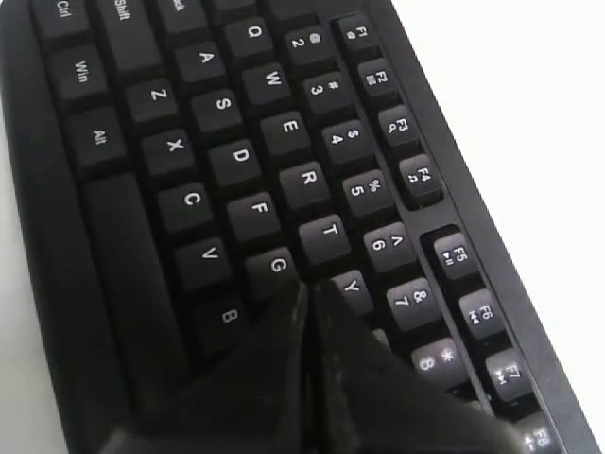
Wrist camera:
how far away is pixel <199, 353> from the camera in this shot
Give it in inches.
Approx. 5.3 in.

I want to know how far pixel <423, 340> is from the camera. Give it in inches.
Approx. 5.6 in.

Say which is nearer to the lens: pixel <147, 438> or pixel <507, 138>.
Pixel <147, 438>.

